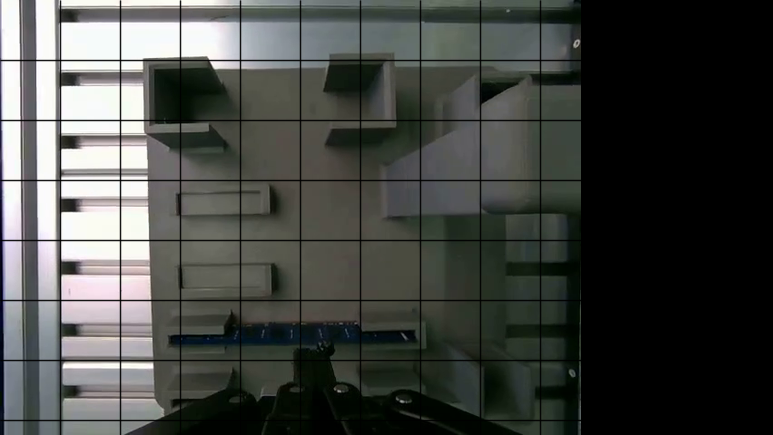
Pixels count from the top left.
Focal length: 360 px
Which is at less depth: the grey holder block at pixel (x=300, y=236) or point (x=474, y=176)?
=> Point (x=474, y=176)
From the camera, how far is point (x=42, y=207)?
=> About 22.5 centimeters
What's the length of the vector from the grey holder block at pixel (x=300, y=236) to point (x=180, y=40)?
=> About 14.4 centimeters
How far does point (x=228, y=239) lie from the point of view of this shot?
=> About 21.7 centimeters
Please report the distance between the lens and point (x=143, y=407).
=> About 22.6 centimeters
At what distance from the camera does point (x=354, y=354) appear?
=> About 21.9 centimeters
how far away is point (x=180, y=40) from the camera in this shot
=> About 22.3 centimeters
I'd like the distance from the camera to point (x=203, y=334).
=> About 19.8 centimeters
